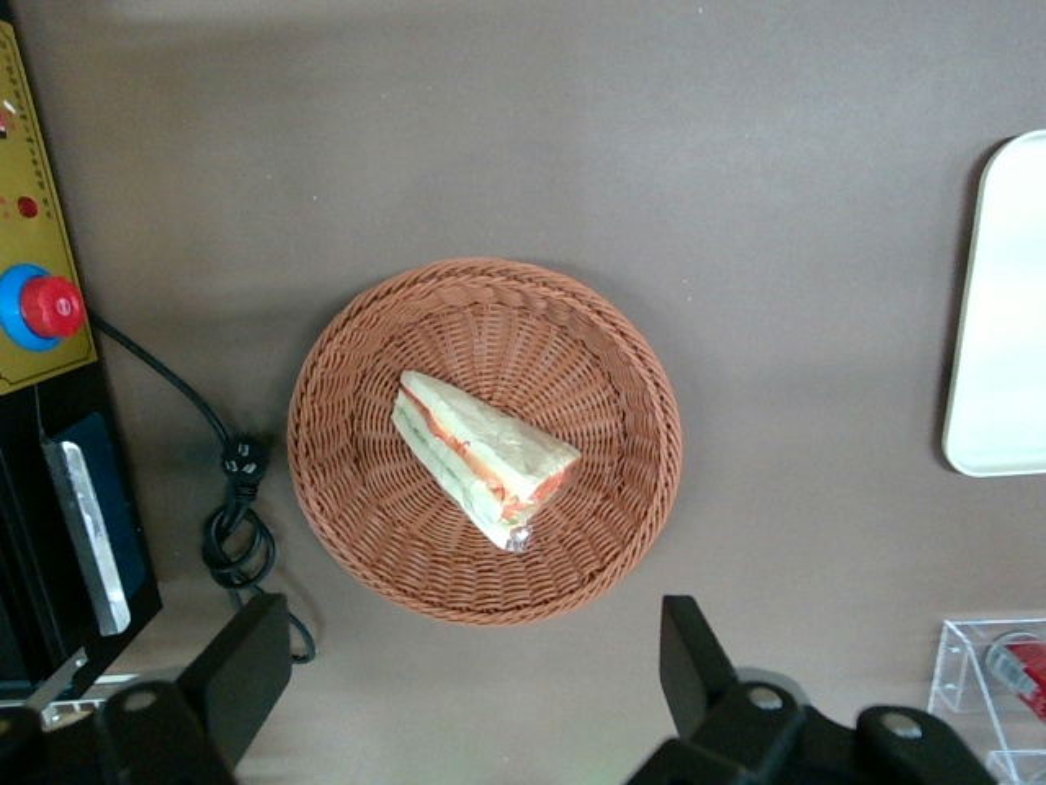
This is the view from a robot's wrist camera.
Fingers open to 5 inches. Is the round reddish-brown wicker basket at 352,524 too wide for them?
yes
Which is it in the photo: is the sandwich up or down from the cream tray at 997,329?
down
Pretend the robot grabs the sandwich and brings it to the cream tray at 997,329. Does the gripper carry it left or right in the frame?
right
